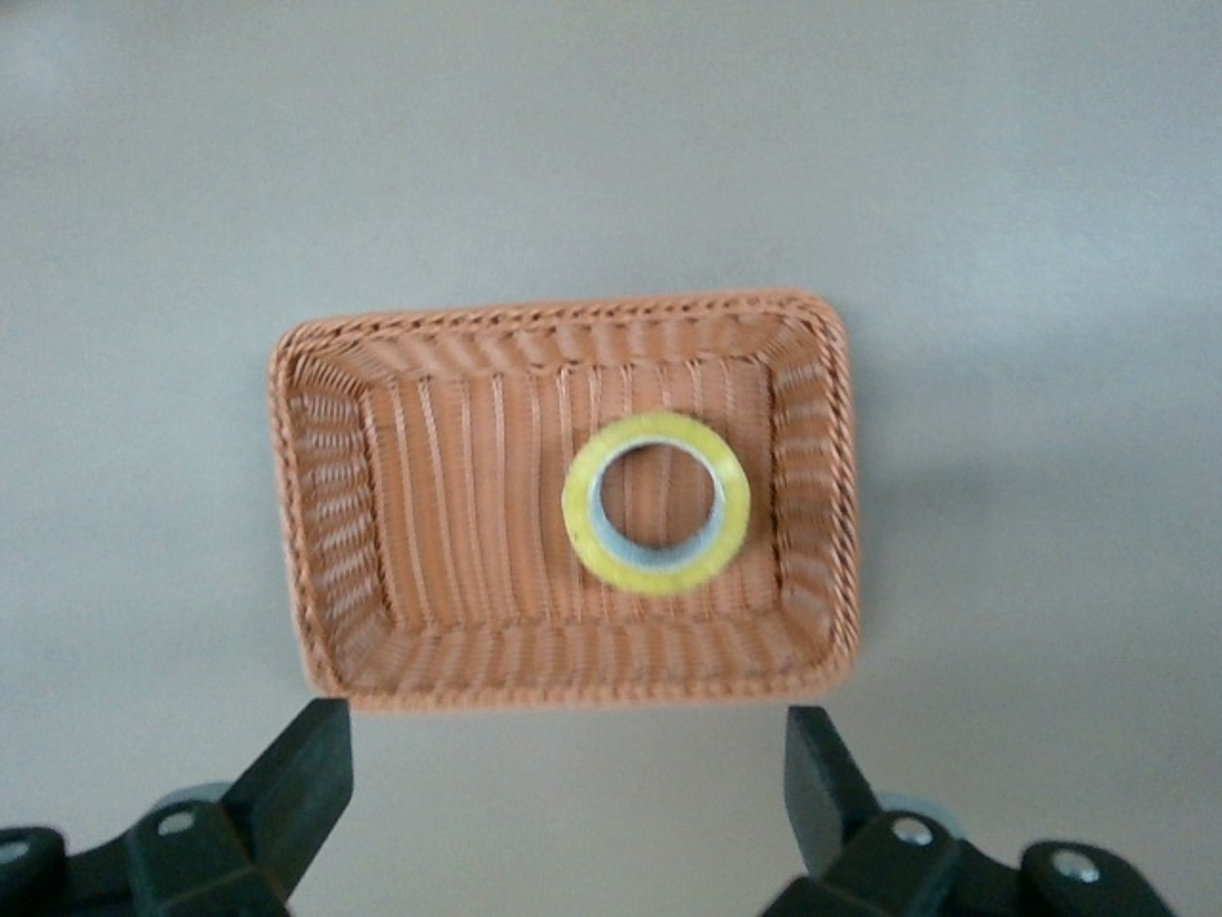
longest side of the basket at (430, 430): 34.3 centimeters.
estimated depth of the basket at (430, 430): 49.7 centimeters.
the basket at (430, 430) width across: 24.0 centimeters.
